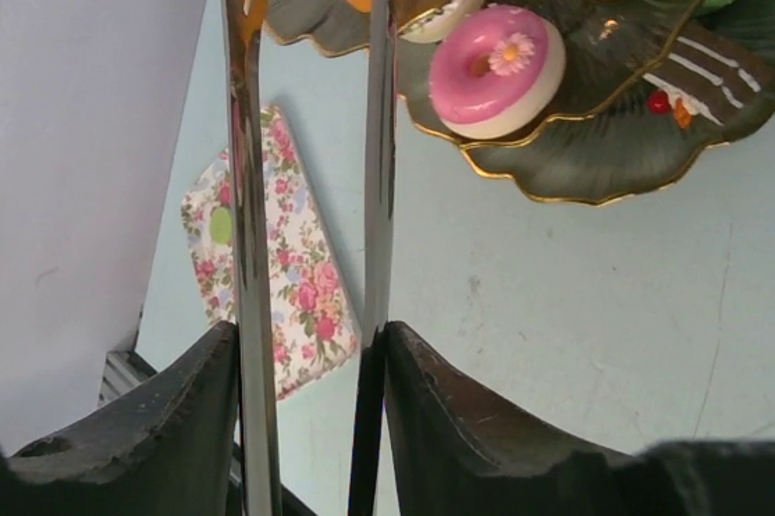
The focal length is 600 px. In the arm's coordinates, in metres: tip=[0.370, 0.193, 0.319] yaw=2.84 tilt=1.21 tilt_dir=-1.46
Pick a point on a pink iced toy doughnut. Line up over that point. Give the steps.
Pink iced toy doughnut: at (497, 63)
Where the gripper would land: (690, 335)
Gap right in the image ≈ -0.025 m
Gap up in the image ≈ 0.128 m
Image right, in the arm's axes = (cos(yaw), sin(yaw)) = (cos(2.84), sin(2.84)) = (-0.955, 0.297)
Image up, in the arm's axes = (-sin(yaw), cos(yaw)) = (-0.297, -0.955)
Move = gap right × image right + gap up × image up = -0.025 × (-0.955, 0.297) + 0.128 × (-0.297, -0.955) = (-0.014, -0.130) m
New position = tip + move = (0.370, 0.193) + (-0.014, -0.130) = (0.356, 0.063) m
Distance to move = √((-0.014)² + (-0.130)²) = 0.131 m
Lined up already (within 0.02 m)? 0.131 ≥ 0.02, so no
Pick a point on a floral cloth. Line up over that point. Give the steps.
Floral cloth: at (313, 326)
Where the gripper would land: (690, 335)
Gap right in the image ≈ -0.327 m
Gap up in the image ≈ 0.017 m
Image right, in the arm's axes = (cos(yaw), sin(yaw)) = (cos(2.84), sin(2.84)) = (-0.955, 0.297)
Image up, in the arm's axes = (-sin(yaw), cos(yaw)) = (-0.297, -0.955)
Move = gap right × image right + gap up × image up = -0.327 × (-0.955, 0.297) + 0.017 × (-0.297, -0.955) = (0.307, -0.113) m
New position = tip + move = (0.370, 0.193) + (0.307, -0.113) = (0.677, 0.080) m
Distance to move = √(0.307² + (-0.113)²) = 0.327 m
Lined up already (within 0.02 m)? 0.327 ≥ 0.02, so no
